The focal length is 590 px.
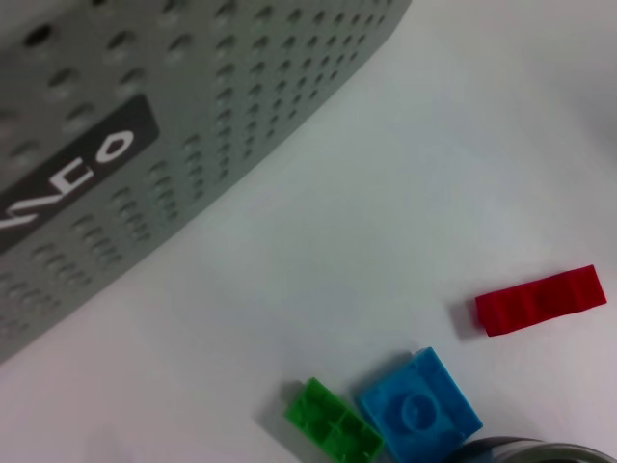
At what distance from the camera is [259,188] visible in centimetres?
23.1

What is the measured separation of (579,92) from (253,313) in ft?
0.584

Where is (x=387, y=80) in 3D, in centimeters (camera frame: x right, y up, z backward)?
(3.6, 6.7, -25.3)

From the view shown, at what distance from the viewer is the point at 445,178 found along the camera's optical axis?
246mm

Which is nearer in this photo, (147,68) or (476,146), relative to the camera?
(147,68)

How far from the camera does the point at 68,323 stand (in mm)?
208

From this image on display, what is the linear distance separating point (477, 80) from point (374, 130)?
55mm

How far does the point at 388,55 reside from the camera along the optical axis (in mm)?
256

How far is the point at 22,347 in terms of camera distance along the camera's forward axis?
18.3 centimetres

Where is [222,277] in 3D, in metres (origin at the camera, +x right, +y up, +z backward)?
(-0.030, -0.016, -0.220)

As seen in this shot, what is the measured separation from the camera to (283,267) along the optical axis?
225 mm

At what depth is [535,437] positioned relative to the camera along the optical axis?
224 mm

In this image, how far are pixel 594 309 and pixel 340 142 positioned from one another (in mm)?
124

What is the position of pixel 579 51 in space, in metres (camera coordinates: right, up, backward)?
(0.128, 0.085, -0.273)

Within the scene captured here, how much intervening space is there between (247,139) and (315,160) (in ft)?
0.219

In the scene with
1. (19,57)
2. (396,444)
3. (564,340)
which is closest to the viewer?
(19,57)

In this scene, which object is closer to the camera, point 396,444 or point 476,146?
point 396,444

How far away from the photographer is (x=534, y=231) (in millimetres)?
246

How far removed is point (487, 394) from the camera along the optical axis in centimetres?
22.5

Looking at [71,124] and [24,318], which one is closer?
[71,124]

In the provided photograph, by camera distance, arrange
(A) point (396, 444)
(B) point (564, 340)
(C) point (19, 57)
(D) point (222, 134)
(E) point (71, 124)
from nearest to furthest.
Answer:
1. (C) point (19, 57)
2. (E) point (71, 124)
3. (D) point (222, 134)
4. (A) point (396, 444)
5. (B) point (564, 340)

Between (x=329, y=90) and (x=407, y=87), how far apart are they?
5.9 cm

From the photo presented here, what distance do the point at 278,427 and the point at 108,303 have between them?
0.075 m
